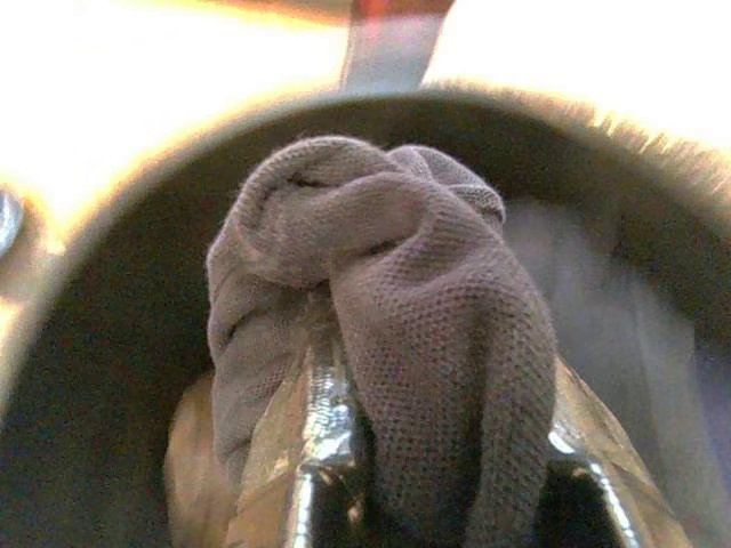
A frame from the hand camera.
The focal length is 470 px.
Given 4.6 cm, is the dark garment at 401,343 nearer the camera than that? (Y/N)
N
How far into the scene is pixel 302,375, counting from the camera (cm)? Just the number.
6.7
Is pixel 290,175 nearer to the point the photo was taken from than pixel 506,459? (Y/N)
N
How far back from the lens is pixel 377,282 (cm)? Just the number.
6.2
Depth to pixel 251,192, please. [cm] Just the number.
8.0
Estimate the camera's range to pixel 295,178. [cm] Just the number.
7.8
How far into the scene is pixel 300,397, counting from the camera (cm)? Just the number.
6.2
